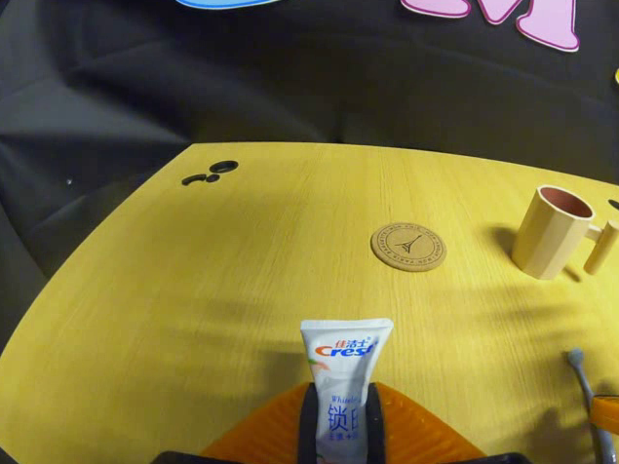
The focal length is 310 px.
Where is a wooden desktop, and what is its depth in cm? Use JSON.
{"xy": [191, 302], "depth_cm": 27.5}
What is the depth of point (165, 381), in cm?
20.7
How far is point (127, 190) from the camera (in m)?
0.56
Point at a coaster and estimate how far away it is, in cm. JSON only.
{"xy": [408, 246], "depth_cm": 36.8}
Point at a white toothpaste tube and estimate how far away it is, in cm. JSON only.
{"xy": [345, 352], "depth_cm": 13.5}
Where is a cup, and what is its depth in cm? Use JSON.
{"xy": [552, 232], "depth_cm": 29.5}
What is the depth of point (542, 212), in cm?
29.8
